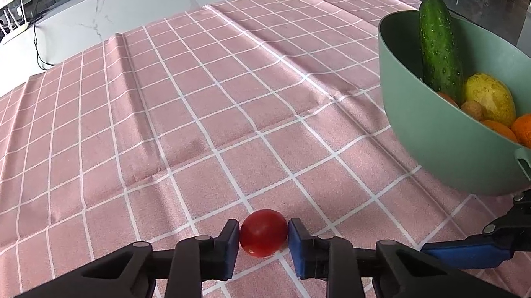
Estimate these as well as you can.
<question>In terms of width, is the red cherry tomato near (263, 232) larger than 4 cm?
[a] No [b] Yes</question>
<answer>[a]</answer>
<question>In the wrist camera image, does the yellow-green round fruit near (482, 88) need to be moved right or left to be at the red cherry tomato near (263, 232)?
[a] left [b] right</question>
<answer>[a]</answer>
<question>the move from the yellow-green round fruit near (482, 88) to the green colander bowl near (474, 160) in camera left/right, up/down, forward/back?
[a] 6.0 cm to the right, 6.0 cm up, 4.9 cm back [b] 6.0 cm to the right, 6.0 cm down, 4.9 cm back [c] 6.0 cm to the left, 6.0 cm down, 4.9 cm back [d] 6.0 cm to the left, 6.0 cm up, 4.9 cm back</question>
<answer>[c]</answer>
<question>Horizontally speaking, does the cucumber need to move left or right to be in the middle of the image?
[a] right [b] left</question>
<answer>[b]</answer>
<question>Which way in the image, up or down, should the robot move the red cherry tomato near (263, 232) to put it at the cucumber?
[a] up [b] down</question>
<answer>[a]</answer>
